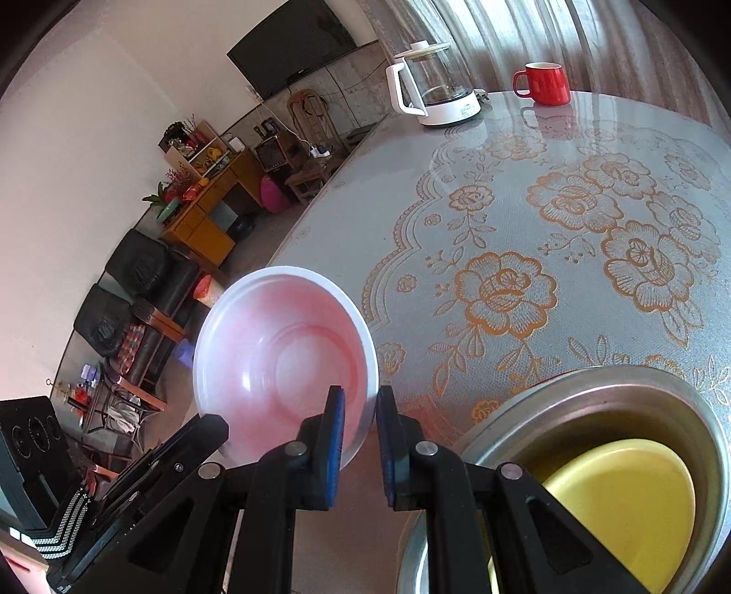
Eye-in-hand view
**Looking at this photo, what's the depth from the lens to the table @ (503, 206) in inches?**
Roughly 10.2 inches.

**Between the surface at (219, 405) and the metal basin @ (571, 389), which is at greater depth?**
The surface at (219, 405).

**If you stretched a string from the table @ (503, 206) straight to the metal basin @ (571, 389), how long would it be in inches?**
Roughly 9.3 inches.

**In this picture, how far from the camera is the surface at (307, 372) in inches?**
Roughly 6.7 inches.

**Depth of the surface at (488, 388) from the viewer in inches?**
Roughly 7.1 inches.

